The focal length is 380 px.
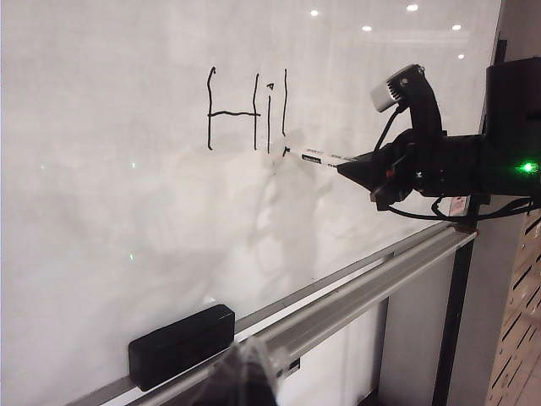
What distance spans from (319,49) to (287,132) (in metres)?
0.116

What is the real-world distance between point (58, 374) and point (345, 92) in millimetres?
487

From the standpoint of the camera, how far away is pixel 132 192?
366mm

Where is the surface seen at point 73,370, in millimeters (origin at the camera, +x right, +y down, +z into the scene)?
(-196, 160, 371)

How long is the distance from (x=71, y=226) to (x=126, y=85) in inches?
5.16

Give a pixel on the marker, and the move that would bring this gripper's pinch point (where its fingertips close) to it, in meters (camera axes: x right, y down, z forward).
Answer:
(316, 158), offset (0.058, -0.095, 0.386)

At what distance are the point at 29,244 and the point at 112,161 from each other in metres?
0.094

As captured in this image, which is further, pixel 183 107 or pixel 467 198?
pixel 467 198

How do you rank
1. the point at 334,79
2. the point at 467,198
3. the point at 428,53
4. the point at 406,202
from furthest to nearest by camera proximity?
the point at 467,198
the point at 406,202
the point at 428,53
the point at 334,79

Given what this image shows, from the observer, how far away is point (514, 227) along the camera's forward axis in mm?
1088

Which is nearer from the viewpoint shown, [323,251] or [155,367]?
[155,367]

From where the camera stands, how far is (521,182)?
1.039ft

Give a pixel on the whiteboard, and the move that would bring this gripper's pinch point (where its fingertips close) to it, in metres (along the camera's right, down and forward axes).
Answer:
[128,211], offset (-0.134, -0.030, 0.273)

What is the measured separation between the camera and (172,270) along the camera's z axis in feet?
1.386

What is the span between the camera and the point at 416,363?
1.416 m

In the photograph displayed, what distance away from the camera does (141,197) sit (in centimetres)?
37.4

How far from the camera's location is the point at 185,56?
37.0 cm

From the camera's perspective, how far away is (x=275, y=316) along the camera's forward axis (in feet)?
1.884

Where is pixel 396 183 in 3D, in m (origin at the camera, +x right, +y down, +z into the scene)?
(0.114, -0.019, 0.369)
